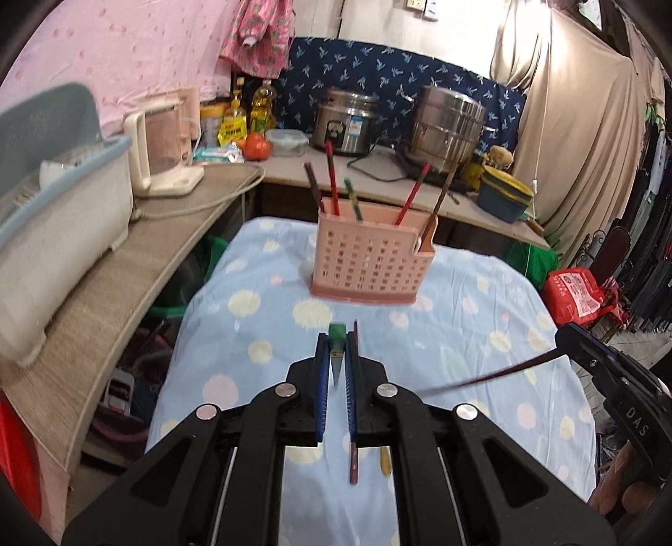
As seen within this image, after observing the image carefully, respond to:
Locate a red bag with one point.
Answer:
[578,294]

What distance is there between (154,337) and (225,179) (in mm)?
415

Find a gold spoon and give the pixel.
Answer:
[385,462]

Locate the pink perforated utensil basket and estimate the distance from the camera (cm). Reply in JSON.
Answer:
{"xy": [372, 267], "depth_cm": 37.9}

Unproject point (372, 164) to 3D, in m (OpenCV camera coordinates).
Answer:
(0.137, -0.413, 0.923)

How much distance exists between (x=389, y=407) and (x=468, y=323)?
41.3cm

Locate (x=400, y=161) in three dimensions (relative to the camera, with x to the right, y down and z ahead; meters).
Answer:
(0.272, -0.470, 0.997)

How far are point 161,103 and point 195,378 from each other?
522mm

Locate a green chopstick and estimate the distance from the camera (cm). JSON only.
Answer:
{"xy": [336, 340], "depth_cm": 11.6}

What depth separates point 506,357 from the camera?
1.185 ft

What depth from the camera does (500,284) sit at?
0.500 metres

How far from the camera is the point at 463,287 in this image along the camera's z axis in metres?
0.483

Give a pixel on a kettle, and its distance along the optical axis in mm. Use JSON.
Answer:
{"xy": [166, 147], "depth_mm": 468}

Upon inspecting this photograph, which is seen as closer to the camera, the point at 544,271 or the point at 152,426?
the point at 152,426

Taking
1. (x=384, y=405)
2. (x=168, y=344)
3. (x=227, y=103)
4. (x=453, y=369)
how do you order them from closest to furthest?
(x=384, y=405) < (x=453, y=369) < (x=168, y=344) < (x=227, y=103)

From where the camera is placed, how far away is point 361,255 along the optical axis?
36.7 cm

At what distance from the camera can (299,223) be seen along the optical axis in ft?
1.783

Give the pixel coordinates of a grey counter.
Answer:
(105,286)

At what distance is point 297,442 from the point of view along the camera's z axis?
0.065 meters

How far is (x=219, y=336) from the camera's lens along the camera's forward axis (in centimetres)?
32.7

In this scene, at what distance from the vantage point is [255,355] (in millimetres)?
317

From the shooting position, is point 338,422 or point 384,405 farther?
point 338,422

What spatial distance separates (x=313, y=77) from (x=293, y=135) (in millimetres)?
399
